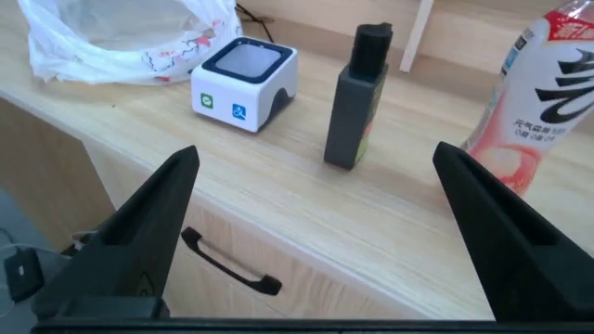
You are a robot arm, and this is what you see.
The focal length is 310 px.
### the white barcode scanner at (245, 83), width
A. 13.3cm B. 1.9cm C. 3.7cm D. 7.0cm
A

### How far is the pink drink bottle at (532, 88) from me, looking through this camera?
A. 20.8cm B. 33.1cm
A

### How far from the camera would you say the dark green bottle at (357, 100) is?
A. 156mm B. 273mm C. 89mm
B

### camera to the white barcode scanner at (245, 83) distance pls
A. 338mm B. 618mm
A

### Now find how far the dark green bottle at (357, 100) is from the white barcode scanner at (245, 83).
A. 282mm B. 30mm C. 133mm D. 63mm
C

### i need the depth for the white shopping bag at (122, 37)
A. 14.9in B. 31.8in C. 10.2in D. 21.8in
D

